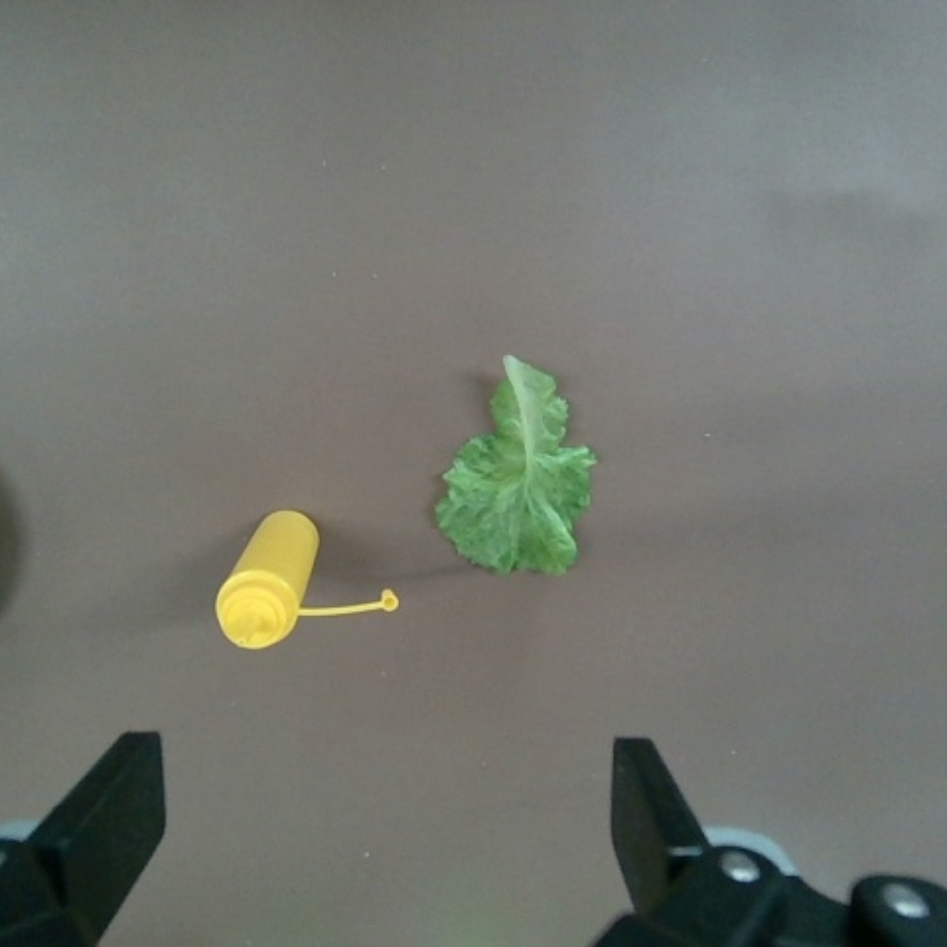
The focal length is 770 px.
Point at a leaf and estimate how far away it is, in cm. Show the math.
Location: (515, 498)
Endpoints: (483, 567), (567, 405)
Size in pixels = sqrt((567 - 483)^2 + (567 - 405)^2) = 182 px
Real size: about 13.9 cm
Distance from the camera = focal length * real size / size in pixels = 770 * 13.9 / 182 = 58.8 cm
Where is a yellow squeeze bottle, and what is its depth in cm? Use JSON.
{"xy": [263, 592], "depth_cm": 43.4}
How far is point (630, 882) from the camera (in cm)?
13.3
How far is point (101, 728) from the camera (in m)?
0.605
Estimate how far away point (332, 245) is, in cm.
53.3
